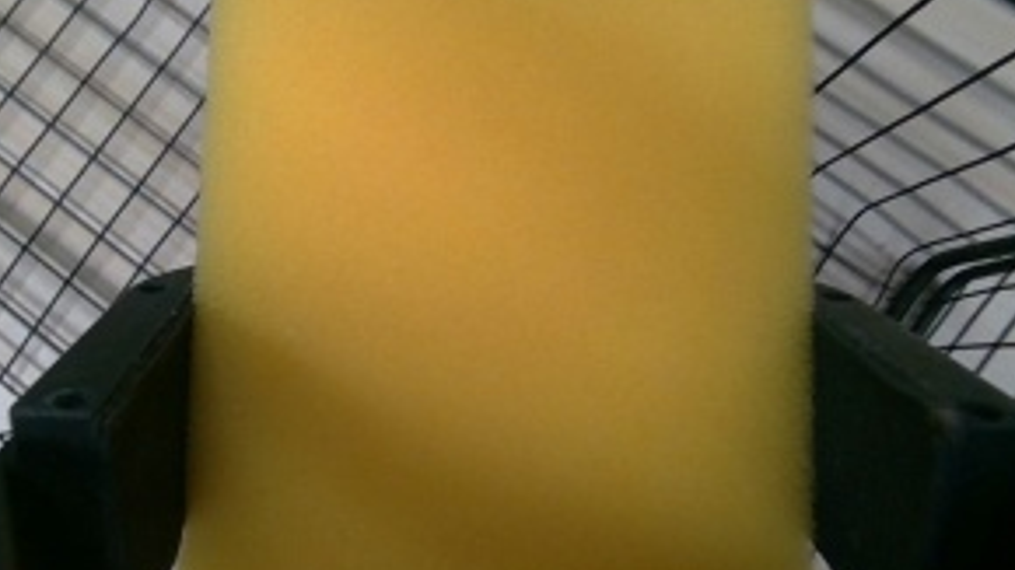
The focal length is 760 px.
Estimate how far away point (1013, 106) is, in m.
0.16
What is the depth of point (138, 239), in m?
0.17
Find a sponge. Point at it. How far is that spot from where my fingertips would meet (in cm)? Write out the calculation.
Where the fingertips would meet: at (464, 313), depth ≈ 11.2 cm
Sponge: at (505, 295), depth ≈ 8.1 cm
Ahead = object depth - fingertip depth = 8.1 - 11.2 = -3.1 cm
Right of the fingertips ≈ 0.2 cm
Down from the fingertips ≈ -0.4 cm
Straight-line distance = sqrt(ahead^2 + right^2 + down^2) = sqrt((-3.1)^2 + 0.2^2 + (-0.4)^2) = 3.1 cm
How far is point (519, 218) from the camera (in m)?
0.08
